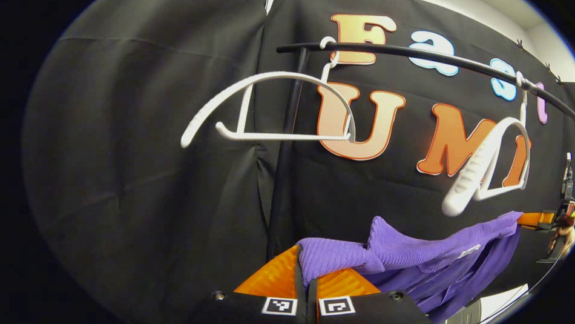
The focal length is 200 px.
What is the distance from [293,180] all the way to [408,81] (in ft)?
2.28

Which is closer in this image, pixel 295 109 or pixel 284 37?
pixel 295 109

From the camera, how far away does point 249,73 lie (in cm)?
70.9

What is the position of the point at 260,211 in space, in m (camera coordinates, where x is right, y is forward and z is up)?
(-0.135, 0.915, -0.275)

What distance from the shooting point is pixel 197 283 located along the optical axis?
57.7cm

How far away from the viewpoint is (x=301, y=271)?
98mm

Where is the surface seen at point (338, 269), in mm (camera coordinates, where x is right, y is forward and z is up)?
(29, 98, -74)

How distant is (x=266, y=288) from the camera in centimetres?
8.2

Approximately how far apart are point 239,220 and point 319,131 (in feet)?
1.80

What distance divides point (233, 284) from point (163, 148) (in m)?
0.80

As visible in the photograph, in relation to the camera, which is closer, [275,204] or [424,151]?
[275,204]

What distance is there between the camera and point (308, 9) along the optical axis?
0.65 meters

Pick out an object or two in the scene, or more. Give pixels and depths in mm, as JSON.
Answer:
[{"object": "black rail", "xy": [436, 57], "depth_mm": 163}]

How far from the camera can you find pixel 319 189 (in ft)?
2.78

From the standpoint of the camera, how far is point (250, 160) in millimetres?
796

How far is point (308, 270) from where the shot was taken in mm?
96

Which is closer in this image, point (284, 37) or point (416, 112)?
point (416, 112)

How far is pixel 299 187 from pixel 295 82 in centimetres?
67.0
